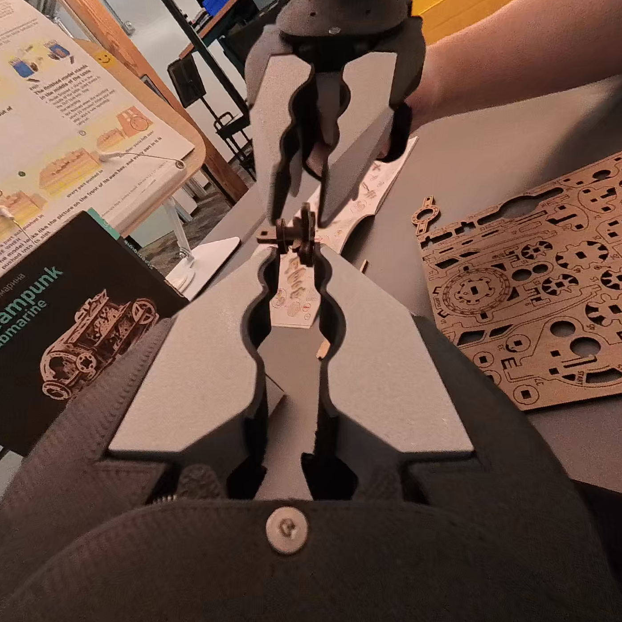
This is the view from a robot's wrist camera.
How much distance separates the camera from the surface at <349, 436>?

0.072 metres

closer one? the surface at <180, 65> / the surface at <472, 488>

The surface at <472, 488>

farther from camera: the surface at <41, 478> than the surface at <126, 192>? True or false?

False

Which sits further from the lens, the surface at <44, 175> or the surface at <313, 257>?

The surface at <44, 175>

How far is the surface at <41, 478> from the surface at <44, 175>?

0.457 metres

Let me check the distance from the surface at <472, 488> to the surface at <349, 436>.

0.022 metres

